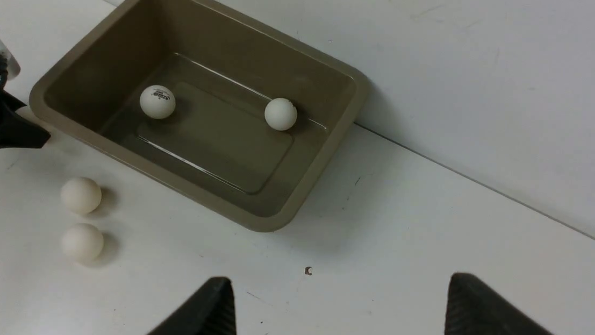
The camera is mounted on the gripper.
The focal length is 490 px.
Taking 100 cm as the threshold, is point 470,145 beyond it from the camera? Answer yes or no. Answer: No.
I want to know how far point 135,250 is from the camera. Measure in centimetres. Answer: Approx. 53.9 cm.
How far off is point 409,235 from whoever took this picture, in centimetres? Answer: Approx. 56.5 cm.
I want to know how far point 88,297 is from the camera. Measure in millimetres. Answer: Approx. 511 mm.
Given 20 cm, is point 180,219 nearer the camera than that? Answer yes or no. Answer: No.
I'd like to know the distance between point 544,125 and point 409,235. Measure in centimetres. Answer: Approx. 18.9 cm.
